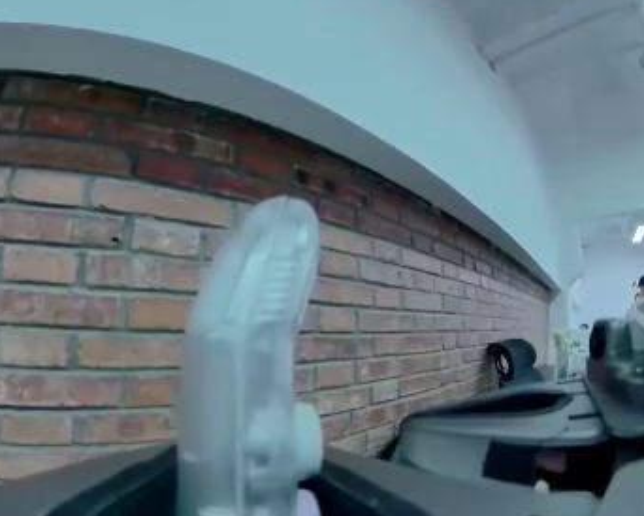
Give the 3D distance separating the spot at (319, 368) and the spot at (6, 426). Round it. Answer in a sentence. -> The segment joining the spot at (319, 368) and the spot at (6, 426) has a length of 54 cm.
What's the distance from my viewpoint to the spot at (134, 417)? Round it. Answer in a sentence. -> The spot at (134, 417) lies at roughly 30 cm from the camera.
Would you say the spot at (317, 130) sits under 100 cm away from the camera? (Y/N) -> Y
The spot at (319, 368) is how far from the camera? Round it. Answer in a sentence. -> In this image, the depth of the spot at (319, 368) is roughly 54 cm.
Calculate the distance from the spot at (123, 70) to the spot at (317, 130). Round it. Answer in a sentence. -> The segment joining the spot at (123, 70) and the spot at (317, 130) has a length of 34 cm.
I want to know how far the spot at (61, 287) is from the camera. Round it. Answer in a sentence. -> The spot at (61, 287) lies at roughly 27 cm from the camera.
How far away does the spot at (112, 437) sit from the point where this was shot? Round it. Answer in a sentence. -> In this image, the depth of the spot at (112, 437) is roughly 27 cm.
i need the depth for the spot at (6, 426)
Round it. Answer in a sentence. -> In this image, the depth of the spot at (6, 426) is roughly 17 cm.
